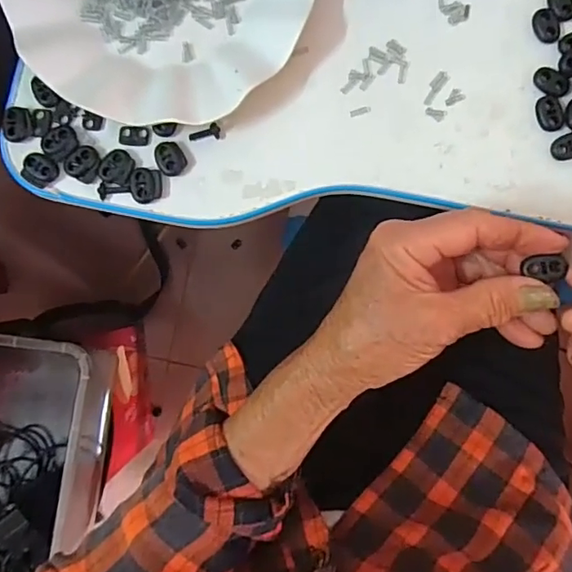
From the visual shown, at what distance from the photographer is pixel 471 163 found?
12.13 inches

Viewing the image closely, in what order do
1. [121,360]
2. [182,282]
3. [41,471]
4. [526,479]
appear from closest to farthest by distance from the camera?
[526,479]
[41,471]
[121,360]
[182,282]

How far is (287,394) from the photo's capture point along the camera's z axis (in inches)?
11.46

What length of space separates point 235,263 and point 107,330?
0.263 metres

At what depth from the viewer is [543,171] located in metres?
0.306

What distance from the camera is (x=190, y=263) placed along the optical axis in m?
0.974

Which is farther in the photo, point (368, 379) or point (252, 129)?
point (252, 129)

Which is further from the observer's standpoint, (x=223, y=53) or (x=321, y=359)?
(x=223, y=53)

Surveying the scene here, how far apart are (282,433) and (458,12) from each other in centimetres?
27.3

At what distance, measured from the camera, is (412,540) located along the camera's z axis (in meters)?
0.361

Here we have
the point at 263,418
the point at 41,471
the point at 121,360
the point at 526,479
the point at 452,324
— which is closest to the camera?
the point at 452,324

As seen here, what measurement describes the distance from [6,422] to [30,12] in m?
0.495

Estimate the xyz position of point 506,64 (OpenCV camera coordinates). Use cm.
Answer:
(13.6, -13.7, 30.7)

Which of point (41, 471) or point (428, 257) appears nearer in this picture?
point (428, 257)

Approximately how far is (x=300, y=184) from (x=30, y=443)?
50.6cm

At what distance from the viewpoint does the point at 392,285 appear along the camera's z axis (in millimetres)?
260

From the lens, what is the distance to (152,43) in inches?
12.57

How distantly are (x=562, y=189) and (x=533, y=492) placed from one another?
0.223 meters

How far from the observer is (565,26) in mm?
303

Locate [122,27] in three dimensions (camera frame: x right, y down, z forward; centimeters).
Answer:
(-10.2, -16.1, 32.0)

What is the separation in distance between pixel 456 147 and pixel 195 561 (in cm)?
28.0

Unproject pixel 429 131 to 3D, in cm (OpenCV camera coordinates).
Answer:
(8.8, -9.4, 31.1)

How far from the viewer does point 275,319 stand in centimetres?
46.0
